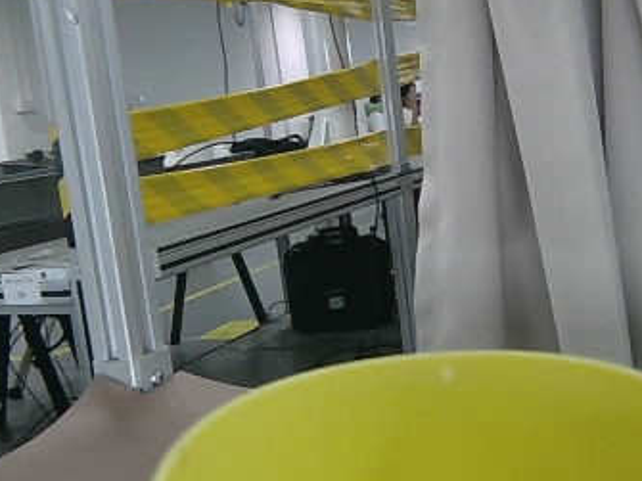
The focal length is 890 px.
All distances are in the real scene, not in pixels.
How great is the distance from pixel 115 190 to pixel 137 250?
0.120 ft

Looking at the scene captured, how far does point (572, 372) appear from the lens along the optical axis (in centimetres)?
14.0

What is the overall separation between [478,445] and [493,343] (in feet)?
2.82

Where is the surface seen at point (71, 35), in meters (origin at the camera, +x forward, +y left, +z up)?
(0.495, 0.136, 0.112)

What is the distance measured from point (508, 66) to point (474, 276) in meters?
0.23

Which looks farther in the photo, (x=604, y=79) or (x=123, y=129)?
(x=604, y=79)

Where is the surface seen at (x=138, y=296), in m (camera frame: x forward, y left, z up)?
(0.526, 0.105, -0.032)

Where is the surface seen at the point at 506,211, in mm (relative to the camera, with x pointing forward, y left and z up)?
(967, -204, 31)

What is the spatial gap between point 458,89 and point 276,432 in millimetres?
842

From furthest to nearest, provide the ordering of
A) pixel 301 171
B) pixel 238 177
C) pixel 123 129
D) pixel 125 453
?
pixel 301 171, pixel 238 177, pixel 123 129, pixel 125 453

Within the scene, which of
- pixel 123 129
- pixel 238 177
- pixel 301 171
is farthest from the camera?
pixel 301 171

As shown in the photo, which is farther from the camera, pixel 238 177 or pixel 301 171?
pixel 301 171

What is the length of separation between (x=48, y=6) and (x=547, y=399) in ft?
1.42

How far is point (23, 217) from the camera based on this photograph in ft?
5.72

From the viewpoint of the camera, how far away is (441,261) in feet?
3.25

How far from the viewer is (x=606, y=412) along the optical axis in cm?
13.3

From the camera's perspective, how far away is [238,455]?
0.447 feet

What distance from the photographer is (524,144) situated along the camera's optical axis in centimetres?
89.8

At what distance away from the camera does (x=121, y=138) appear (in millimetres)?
515

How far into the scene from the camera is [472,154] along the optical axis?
3.130ft

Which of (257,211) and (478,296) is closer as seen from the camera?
(478,296)

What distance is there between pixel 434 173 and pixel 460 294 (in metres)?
0.14

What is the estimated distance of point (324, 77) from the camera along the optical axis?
204.2 cm
